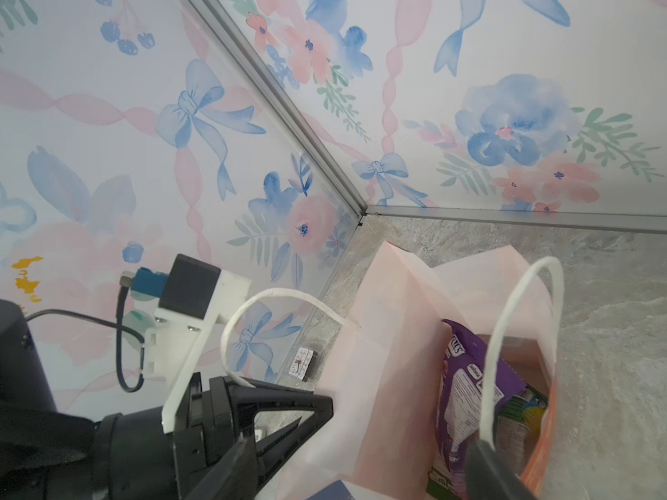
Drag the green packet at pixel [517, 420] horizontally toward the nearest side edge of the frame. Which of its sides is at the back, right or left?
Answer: Left.
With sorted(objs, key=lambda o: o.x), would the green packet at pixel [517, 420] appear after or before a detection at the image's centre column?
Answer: After.
